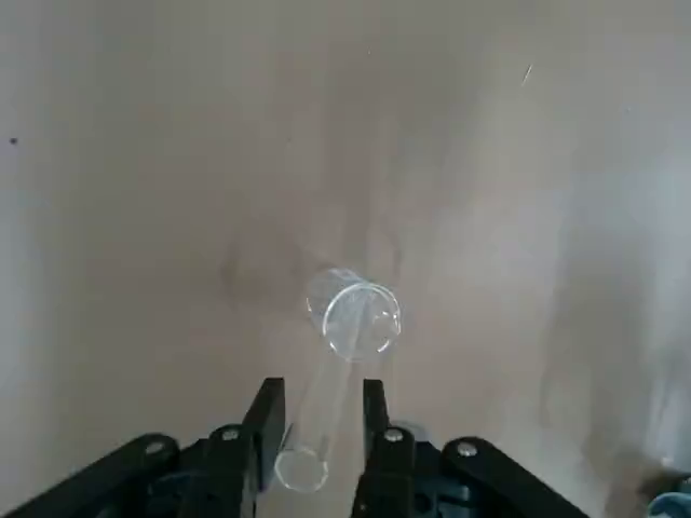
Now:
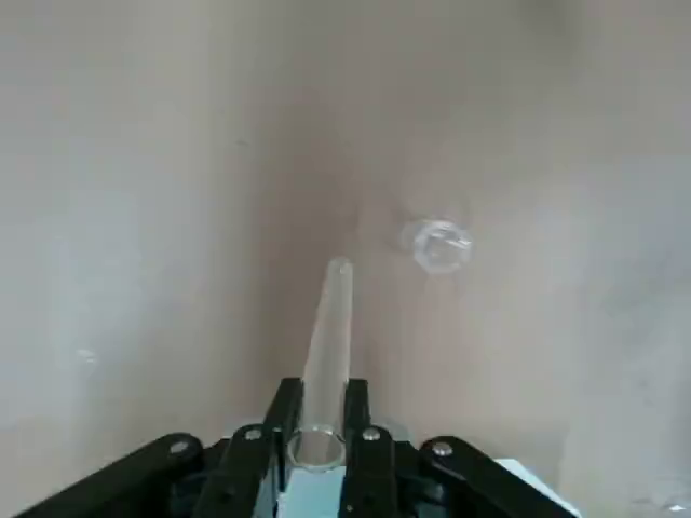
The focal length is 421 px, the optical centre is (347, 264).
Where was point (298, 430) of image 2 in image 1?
on the gripper
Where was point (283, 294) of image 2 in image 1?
[109, 390]
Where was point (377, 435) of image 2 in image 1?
on the gripper
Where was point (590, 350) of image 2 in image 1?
[552, 416]
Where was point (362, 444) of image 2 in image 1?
on the gripper
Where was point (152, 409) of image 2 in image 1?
out of view
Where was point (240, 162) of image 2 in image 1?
[4, 177]
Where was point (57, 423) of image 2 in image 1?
out of view
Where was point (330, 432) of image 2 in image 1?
moved
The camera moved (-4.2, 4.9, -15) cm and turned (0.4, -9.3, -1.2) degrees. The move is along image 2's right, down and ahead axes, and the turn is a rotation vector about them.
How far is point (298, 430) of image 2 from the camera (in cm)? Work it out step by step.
In image 1: it moves with the camera, so can't triangulate
Depth ≈ 14.1 cm
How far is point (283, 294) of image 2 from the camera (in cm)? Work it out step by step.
In image 1: (109, 390)
Lens distortion: small
With the camera's turn undone = (109, 390) rotated by (-0.4, 9.3, 1.2) degrees = (190, 380)
Disparity in x = 190 - 283 = -93 px
Pixels from centre = 190 - 347 = -157 px
Depth = (focal length · move right - pixels from centre · move ahead) / disparity = (421 · (-4.2) - (-157) · (-15)) / (-93) = (-1768.2 - 2355) / (-93) = -4123.2 / (-93) = 44.3 cm
